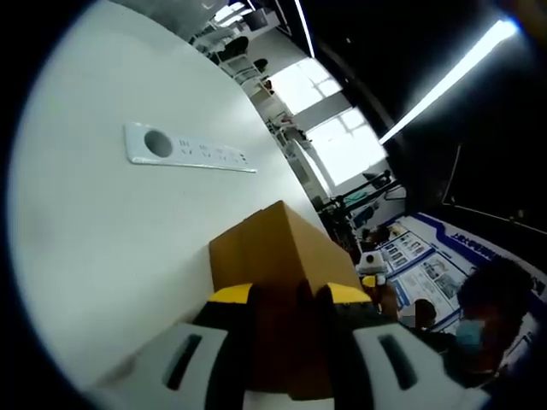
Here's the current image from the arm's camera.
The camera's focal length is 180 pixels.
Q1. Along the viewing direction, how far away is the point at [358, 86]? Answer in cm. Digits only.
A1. 333.4

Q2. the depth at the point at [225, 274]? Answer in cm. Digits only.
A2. 11.5

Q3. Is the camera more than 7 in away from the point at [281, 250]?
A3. Nope.

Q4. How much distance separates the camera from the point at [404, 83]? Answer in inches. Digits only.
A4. 76.8

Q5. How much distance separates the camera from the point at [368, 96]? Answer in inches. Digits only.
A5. 128.1

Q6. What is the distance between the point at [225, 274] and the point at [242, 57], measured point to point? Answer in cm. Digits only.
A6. 290.2

